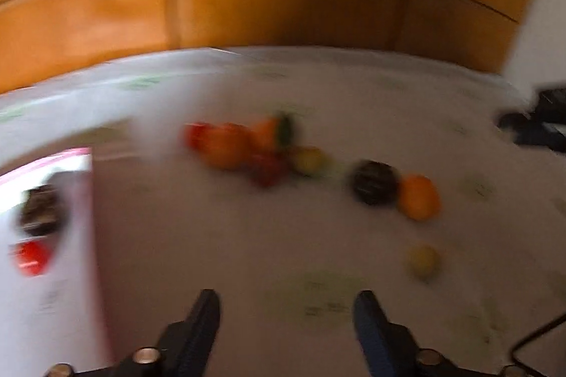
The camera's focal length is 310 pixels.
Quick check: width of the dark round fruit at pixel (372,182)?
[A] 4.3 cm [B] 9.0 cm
[A] 4.3 cm

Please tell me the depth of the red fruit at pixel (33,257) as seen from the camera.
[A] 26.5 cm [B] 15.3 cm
[B] 15.3 cm

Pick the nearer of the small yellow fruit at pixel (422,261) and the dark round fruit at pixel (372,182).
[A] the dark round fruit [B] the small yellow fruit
[B] the small yellow fruit

